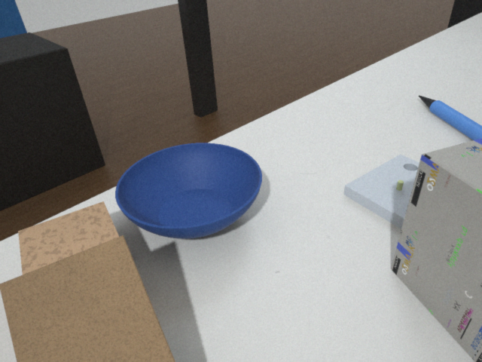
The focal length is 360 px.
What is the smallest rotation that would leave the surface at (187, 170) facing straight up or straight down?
47 deg.
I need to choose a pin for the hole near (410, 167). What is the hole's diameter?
0.4 inches.
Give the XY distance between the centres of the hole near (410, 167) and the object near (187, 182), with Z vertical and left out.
7.1 inches.
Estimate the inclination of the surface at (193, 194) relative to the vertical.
90 deg.
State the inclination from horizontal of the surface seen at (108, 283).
25 deg.
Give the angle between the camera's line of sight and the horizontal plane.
35 deg.
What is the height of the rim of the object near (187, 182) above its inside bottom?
1.2 inches.
